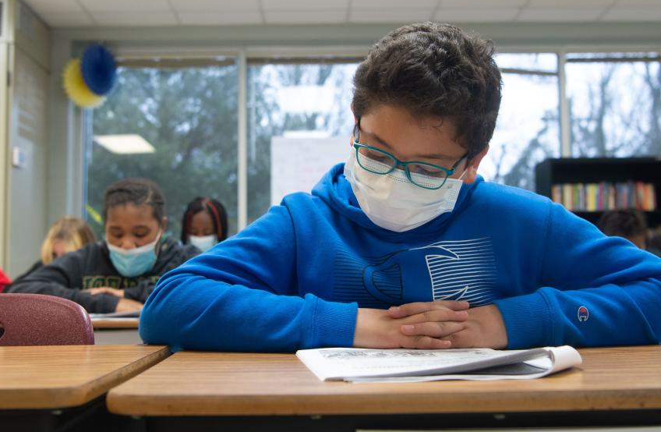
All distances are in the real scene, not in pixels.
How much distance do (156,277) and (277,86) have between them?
307 cm

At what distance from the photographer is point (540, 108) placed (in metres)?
5.46

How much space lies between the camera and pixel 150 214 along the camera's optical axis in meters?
2.70

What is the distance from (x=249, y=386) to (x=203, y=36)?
5088 millimetres

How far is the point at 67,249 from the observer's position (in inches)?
142

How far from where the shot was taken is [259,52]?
17.6ft

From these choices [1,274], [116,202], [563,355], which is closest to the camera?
[563,355]

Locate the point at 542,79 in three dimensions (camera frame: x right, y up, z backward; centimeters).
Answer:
(184, 119, -545)

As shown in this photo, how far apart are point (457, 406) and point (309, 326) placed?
367 mm

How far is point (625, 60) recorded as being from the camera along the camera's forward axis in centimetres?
554

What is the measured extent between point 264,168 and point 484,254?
427 centimetres

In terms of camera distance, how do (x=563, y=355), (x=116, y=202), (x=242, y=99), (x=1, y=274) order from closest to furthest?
(x=563, y=355) < (x=116, y=202) < (x=1, y=274) < (x=242, y=99)

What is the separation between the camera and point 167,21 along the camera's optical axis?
5.16 metres

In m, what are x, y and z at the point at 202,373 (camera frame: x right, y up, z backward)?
(-0.14, -0.18, -0.70)

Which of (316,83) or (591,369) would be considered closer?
(591,369)

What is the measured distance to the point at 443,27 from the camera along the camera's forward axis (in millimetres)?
1126

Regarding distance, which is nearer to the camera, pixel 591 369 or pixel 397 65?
pixel 591 369

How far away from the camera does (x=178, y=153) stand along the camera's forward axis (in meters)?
5.38

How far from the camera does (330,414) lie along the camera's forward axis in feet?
1.94

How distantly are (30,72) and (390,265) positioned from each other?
470 cm

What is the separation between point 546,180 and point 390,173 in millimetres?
4414

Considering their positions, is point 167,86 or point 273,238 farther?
point 167,86

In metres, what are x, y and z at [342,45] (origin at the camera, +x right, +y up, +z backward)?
(0.10, 1.46, -5.34)
